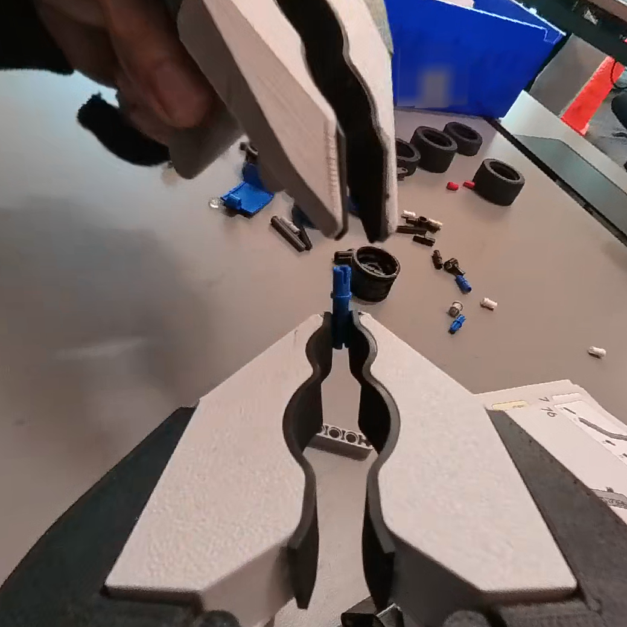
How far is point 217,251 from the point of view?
11.71 inches

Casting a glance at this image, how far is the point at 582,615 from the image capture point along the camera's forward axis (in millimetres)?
55

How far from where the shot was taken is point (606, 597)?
0.06 m

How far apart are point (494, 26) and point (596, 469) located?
47.0 centimetres

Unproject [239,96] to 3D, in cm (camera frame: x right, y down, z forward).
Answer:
(-1.7, -5.1, 12.3)

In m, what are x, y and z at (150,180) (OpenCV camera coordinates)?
(-0.103, -0.083, 0.329)

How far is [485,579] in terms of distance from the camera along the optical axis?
60 millimetres

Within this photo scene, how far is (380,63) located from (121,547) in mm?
144

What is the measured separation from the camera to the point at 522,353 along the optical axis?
0.30 meters

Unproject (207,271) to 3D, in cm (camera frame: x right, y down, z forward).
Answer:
(-5.8, -2.2, 28.2)

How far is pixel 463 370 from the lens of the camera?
27.9 centimetres

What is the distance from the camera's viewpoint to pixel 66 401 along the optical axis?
0.668ft

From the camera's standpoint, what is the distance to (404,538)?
6.6 cm

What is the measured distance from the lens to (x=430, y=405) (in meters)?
0.09
